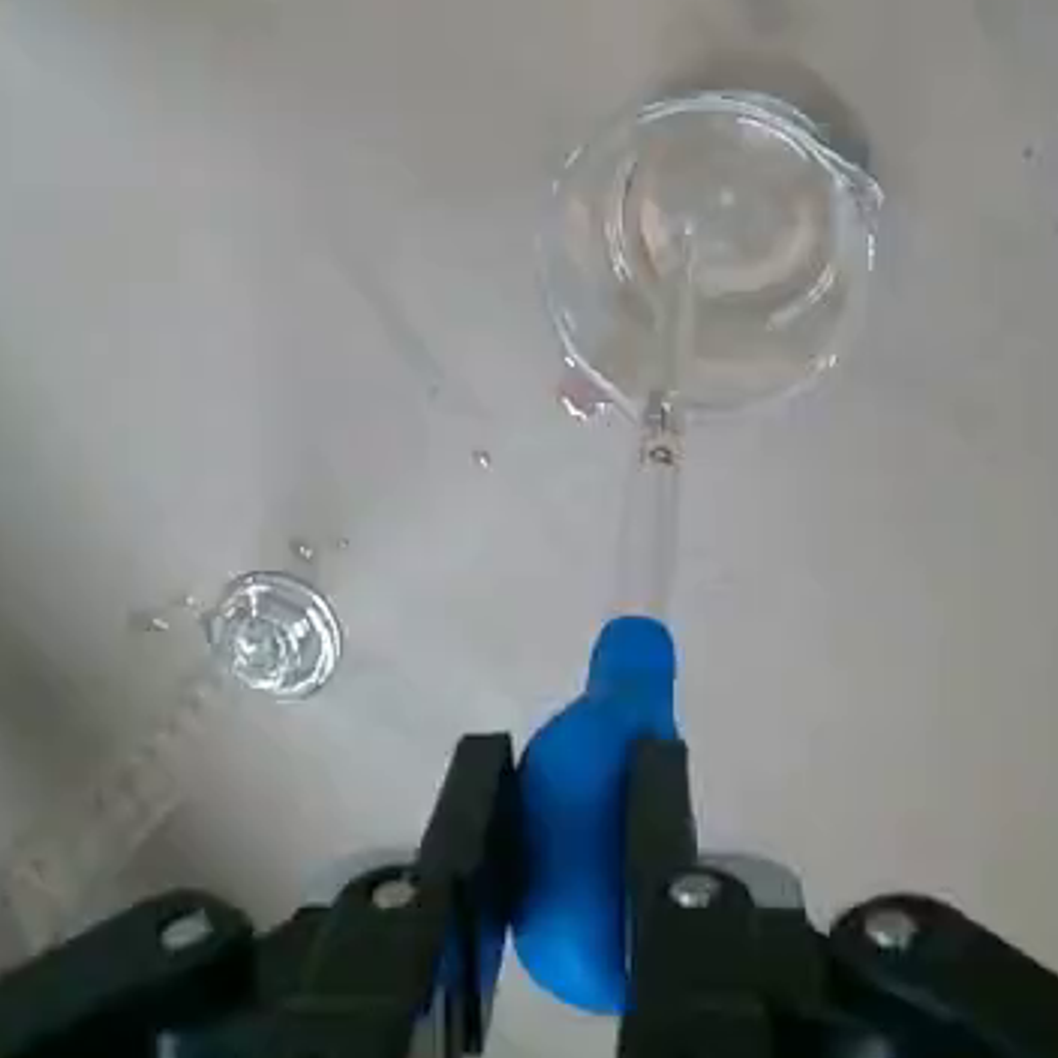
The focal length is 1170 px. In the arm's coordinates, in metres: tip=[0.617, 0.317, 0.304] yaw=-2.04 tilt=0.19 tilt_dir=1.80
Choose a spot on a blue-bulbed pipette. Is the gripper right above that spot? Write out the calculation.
Blue-bulbed pipette: at (572, 834)
Spot straight below the gripper: (577, 791)
Offset right in the image ~ 0.002 m
Offset up in the image ~ 0.004 m
Image right, in the arm's axes = (cos(yaw), sin(yaw)) = (cos(-2.04), sin(-2.04)) = (-0.452, -0.892)
Image up, in the arm's axes = (-sin(yaw), cos(yaw)) = (0.892, -0.452)
Move = offset right * image right + offset up * image up = 0.002 * (-0.452, -0.892) + 0.004 * (0.892, -0.452) = (0.003, -0.004) m
Target = tip + move = (0.617, 0.317) + (0.003, -0.004) = (0.620, 0.313) m
Distance to move = sqrt(0.003**2 + (-0.004)**2) = 0.005 m
Lined up (within 0.02 m)? 0.005 < 0.02, so yes
